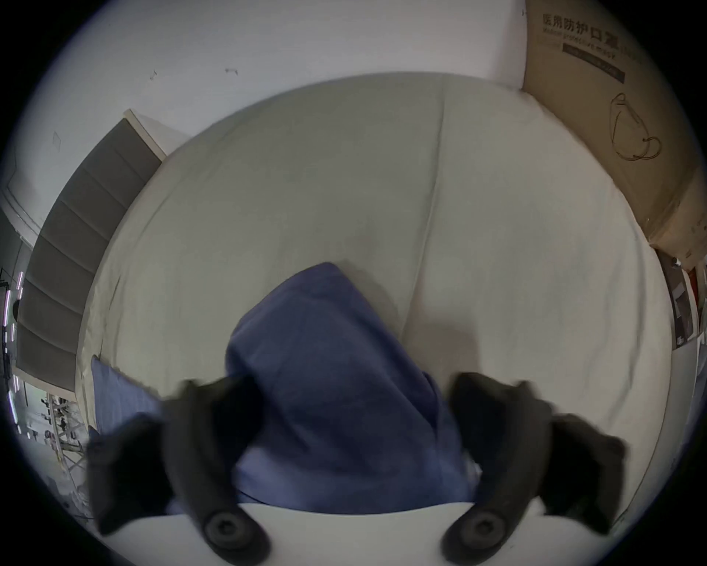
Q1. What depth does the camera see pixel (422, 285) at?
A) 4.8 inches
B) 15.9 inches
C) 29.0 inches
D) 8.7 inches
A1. A

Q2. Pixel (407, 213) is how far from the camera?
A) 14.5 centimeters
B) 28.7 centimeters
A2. A

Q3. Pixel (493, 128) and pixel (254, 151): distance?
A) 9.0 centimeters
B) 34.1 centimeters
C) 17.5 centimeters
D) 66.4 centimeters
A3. B

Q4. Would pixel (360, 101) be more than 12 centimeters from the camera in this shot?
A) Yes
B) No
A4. A

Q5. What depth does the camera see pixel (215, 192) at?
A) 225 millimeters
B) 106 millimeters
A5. A

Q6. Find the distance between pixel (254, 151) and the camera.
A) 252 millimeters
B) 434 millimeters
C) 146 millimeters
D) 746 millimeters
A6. A

